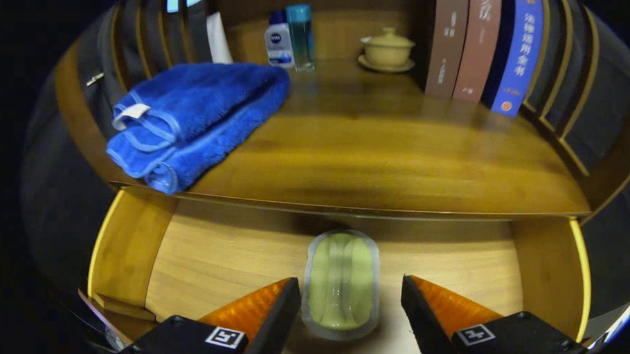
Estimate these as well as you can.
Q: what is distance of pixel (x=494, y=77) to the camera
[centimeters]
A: Approximately 18.3cm
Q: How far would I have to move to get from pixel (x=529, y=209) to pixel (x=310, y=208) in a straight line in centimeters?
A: Approximately 16.4cm
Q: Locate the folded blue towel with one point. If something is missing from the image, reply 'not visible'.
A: (x=197, y=120)
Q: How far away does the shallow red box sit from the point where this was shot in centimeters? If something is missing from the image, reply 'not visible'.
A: not visible
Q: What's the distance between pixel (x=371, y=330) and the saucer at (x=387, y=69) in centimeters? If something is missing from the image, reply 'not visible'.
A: Approximately 36.8cm
